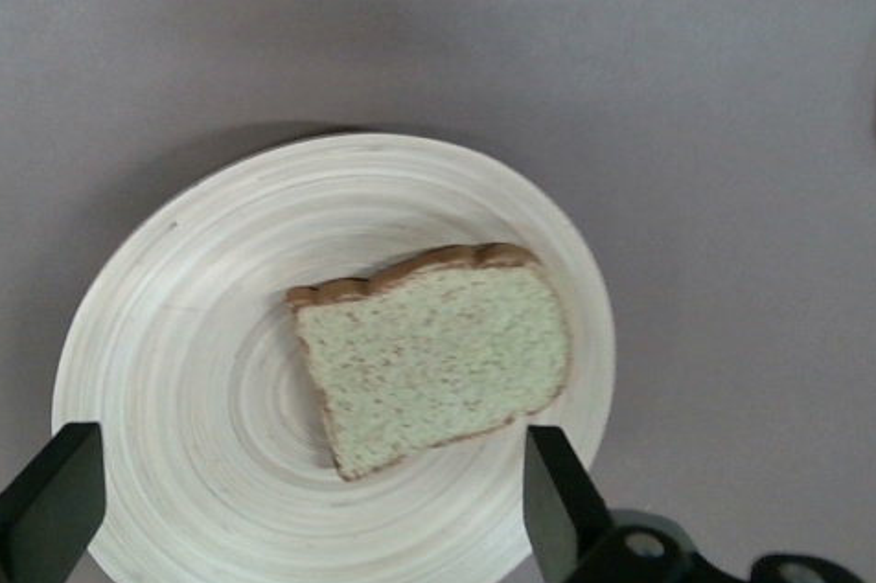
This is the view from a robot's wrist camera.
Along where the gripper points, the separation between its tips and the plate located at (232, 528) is 0.226 m.
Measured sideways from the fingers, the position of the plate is 0.062 m left.
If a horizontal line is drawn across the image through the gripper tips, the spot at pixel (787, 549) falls below it.
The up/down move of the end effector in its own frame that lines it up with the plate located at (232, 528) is 0.146 m down.
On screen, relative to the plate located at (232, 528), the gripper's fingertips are higher.
